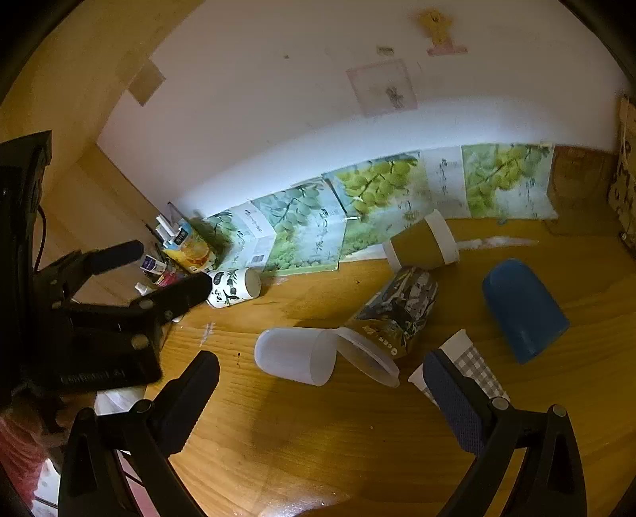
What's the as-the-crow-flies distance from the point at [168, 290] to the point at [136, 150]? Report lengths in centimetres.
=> 46.9 centimetres
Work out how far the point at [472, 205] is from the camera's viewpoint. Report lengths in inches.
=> Roughly 12.6 inches from the viewpoint.
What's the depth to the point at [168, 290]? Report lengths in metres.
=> About 0.105 metres.
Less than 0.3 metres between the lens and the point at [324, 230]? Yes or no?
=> No
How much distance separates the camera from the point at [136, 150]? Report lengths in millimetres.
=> Roughly 339 millimetres.
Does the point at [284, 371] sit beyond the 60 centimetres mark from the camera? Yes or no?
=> No
